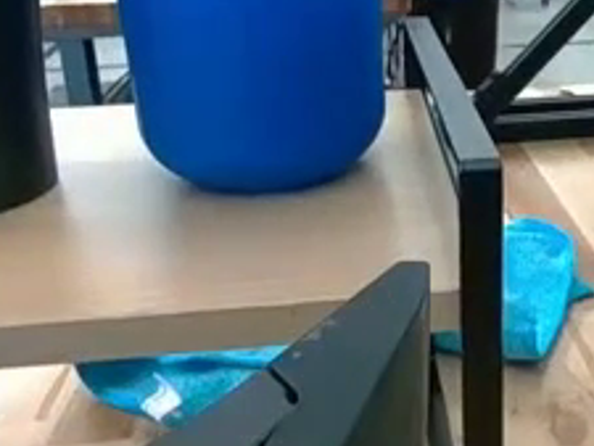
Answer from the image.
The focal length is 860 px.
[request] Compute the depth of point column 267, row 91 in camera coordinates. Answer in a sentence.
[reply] The z-distance from the camera to point column 267, row 91 is 261 mm.
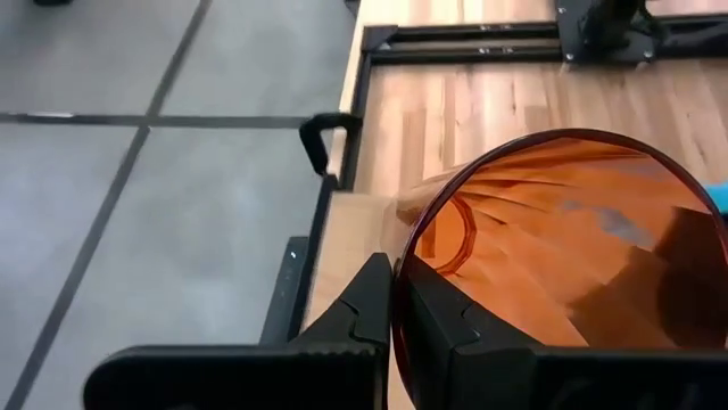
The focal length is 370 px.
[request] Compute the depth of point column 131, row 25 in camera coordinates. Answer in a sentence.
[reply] The z-distance from the camera to point column 131, row 25 is 2168 mm.
